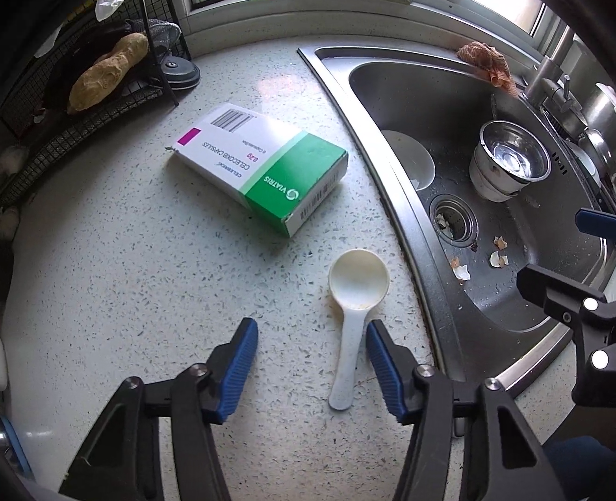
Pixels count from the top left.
(1) Say the depth of the point at x=493, y=274. Answer in inches. Answer in a sentence.
Solution: The point at x=493, y=274 lies at roughly 12.8 in from the camera.
(2) depth from camera for the point at x=349, y=259
Answer in inches. Answer in a sentence.
Solution: The point at x=349, y=259 appears at a camera distance of 4.6 in.
(3) How much depth separates the point at x=360, y=333 from the point at x=234, y=252? Answer in inches. Answer in a sentence.
Solution: With the point at x=360, y=333 set to zero depth, the point at x=234, y=252 sits at 0.8 in.
(4) Estimate the camera's range to the white plastic spoon at x=356, y=294. Answer in inches. Answer in a sentence.
Solution: The range from the camera to the white plastic spoon at x=356, y=294 is 4.5 in.
(5) What distance is the point at x=332, y=146 from the camera at? Answer in inches. Answer in a sentence.
Solution: Along the camera's viewing axis, the point at x=332, y=146 is 4.9 in out.
(6) Is the camera more than 2 in away from the point at x=242, y=158? Return a boolean.
Solution: True
(7) How far would I have to move to get from the point at x=493, y=274 to the white plastic spoon at x=356, y=294 in a straight line? Answer in inches. Answer in a sentence.
Solution: A string stretched from the point at x=493, y=274 to the white plastic spoon at x=356, y=294 would measure 14.4 in.
